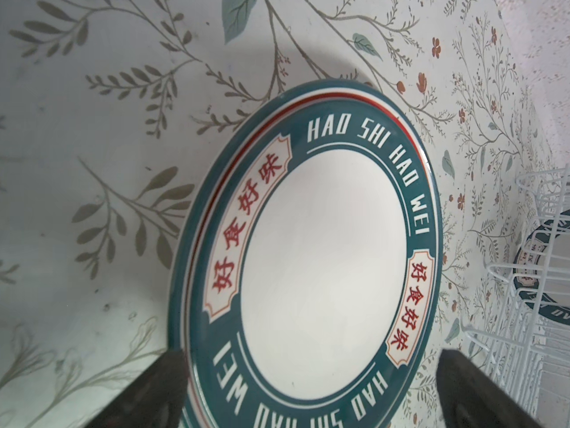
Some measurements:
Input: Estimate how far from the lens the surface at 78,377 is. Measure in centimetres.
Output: Somewhere near 11.7 centimetres.
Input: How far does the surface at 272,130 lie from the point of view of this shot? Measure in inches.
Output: Close to 4.9 inches.
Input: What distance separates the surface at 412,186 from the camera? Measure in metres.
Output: The camera is 0.201 metres from the surface at 412,186.
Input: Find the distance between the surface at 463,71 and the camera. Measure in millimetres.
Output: It's 278 millimetres away.
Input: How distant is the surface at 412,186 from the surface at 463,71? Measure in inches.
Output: ~6.5 inches
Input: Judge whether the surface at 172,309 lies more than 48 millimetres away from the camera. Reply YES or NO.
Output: YES
